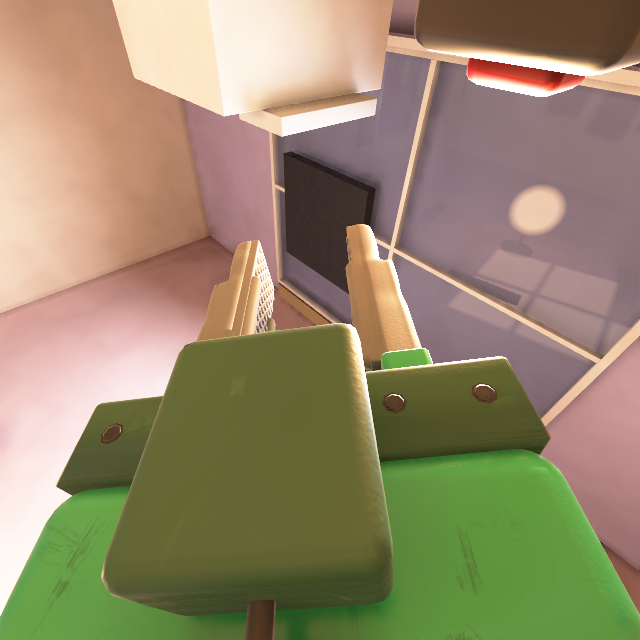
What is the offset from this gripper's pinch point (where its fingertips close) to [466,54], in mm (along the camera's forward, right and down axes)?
(-32, 59, -69)

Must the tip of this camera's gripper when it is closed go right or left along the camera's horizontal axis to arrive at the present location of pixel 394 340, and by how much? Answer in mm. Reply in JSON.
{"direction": "right", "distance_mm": 26}

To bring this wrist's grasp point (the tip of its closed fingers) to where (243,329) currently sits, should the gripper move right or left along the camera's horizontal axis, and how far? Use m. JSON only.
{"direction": "left", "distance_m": 0.019}

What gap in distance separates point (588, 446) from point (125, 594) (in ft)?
6.600

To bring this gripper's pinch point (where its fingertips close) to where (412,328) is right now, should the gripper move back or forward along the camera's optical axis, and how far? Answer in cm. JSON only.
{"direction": "back", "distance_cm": 6.0}

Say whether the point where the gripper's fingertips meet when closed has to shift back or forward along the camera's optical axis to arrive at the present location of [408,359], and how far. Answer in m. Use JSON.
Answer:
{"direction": "back", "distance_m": 0.069}

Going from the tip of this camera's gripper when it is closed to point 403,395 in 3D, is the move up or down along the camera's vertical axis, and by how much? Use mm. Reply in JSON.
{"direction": "down", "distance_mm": 43}

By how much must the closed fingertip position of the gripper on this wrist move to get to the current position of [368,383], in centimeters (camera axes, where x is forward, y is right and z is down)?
(-8.3, 1.6, 4.1)

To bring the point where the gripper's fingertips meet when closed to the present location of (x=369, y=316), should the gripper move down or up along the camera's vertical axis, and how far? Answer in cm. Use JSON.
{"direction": "down", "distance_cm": 2.7}

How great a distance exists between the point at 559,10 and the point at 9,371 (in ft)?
10.239

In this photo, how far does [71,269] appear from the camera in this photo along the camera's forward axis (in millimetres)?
2859

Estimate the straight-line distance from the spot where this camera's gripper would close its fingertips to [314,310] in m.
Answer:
2.450

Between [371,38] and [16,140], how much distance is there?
2.543 meters

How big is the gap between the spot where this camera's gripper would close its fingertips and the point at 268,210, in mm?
2565

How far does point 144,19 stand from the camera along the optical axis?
0.779 meters

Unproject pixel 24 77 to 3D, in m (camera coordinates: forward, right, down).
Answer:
(2.090, -1.824, -1.496)

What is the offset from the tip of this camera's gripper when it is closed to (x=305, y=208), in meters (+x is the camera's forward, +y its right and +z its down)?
(1.888, -0.082, -0.645)

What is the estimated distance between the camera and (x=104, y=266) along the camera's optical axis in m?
3.032

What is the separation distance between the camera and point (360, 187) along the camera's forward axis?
1.668 metres

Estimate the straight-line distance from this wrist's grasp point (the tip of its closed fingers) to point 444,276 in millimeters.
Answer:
1555
